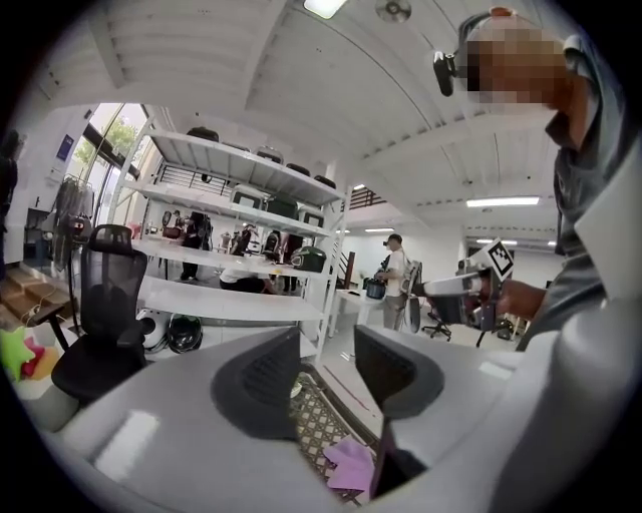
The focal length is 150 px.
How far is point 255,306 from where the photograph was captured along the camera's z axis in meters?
1.334

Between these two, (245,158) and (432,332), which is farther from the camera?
(432,332)

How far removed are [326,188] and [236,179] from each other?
3.368 feet

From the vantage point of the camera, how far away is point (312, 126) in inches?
68.42

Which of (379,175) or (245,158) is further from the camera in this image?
(379,175)

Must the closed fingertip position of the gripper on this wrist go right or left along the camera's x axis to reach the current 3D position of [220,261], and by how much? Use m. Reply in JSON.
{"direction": "left", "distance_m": 0.777}

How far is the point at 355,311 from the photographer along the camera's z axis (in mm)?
2975

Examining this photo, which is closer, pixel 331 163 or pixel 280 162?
pixel 280 162

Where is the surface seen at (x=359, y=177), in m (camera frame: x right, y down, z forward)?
(0.614, -1.352, 2.431)

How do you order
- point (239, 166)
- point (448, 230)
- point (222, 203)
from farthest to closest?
point (448, 230), point (239, 166), point (222, 203)

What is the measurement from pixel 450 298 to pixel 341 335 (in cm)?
249.6

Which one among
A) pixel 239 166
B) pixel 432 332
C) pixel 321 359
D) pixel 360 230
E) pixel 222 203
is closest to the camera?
pixel 222 203

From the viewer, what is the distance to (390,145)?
182.6 centimetres

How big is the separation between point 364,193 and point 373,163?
334.0 cm

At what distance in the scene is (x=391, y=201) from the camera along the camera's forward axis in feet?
10.378

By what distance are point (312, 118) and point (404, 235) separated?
4.630 m

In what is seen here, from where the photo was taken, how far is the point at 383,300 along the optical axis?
1988 millimetres

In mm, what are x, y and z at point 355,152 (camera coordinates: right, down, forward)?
(514, -1694, 2188)

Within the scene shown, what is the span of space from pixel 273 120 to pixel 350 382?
3.247 meters

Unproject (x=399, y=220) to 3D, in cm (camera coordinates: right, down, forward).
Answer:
(242.4, -109.9, 450.4)

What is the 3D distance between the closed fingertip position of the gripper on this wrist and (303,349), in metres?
1.725

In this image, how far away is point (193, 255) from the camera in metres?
0.864

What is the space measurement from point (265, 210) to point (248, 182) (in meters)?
0.534

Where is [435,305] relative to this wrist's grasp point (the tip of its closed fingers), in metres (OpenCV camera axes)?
(0.196, 0.039, 0.123)

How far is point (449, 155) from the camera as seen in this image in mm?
1537

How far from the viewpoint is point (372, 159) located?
2107 millimetres

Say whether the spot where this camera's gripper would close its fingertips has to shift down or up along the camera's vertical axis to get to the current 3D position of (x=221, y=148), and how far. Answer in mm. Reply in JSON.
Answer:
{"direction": "up", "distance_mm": 853}
